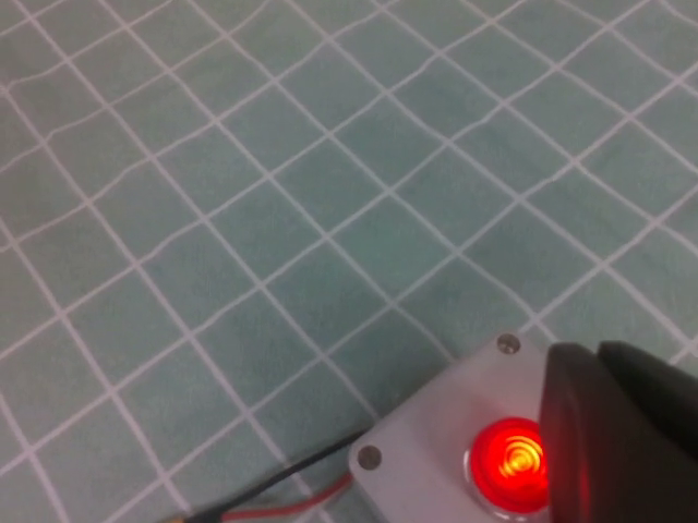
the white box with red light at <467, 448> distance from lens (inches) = 7.6
